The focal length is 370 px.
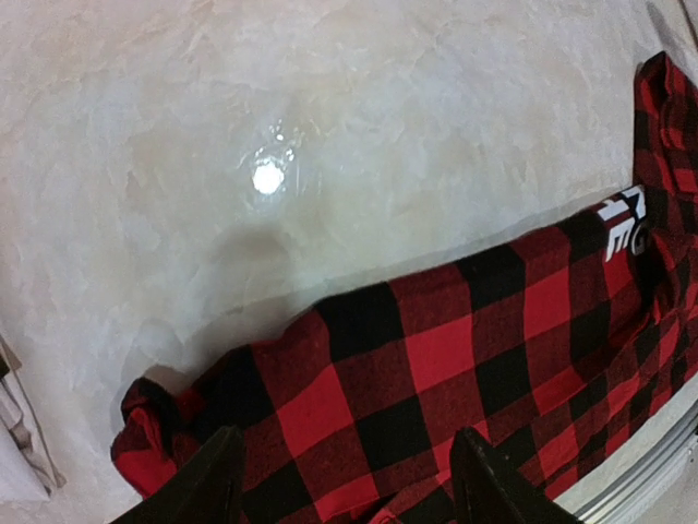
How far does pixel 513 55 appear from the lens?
0.203m

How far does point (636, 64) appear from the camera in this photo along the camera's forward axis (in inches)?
9.22

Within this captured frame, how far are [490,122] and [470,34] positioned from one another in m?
0.060

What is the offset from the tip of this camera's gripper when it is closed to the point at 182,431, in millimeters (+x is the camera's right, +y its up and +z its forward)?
(-70, -22, 43)

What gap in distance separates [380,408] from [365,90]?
0.568 ft

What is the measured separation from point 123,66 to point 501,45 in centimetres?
22.7

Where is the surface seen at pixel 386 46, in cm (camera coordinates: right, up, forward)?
(2.3, 11.8, 18.5)

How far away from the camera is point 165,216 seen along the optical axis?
6.65 inches

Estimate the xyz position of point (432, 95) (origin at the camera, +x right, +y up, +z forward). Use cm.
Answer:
(4.9, 9.1, 19.4)

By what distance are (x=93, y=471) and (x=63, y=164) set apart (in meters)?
0.184

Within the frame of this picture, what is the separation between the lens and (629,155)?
23.6 cm

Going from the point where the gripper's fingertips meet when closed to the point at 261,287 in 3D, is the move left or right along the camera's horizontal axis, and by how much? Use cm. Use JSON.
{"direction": "left", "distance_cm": 4.3}

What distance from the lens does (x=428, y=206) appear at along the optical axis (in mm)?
199

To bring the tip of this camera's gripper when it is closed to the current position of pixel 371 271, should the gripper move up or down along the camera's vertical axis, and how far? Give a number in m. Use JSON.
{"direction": "up", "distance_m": 0.045}

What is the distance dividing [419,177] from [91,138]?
17.8cm

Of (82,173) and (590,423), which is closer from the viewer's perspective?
(82,173)

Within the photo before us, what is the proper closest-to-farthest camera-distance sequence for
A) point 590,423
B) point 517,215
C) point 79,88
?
point 79,88 → point 517,215 → point 590,423

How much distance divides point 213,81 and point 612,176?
283 mm

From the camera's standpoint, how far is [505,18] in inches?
7.88

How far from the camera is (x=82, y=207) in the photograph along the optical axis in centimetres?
15.8

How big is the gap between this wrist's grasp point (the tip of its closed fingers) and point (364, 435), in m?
0.109

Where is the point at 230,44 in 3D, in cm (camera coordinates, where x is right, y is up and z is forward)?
(-6.1, 11.1, 16.7)

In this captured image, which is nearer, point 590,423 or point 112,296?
point 112,296

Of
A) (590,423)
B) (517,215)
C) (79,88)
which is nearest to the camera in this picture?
(79,88)

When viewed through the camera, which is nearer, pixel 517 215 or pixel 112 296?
pixel 112 296

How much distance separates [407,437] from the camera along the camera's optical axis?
7.72 inches

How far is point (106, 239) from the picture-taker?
163 millimetres
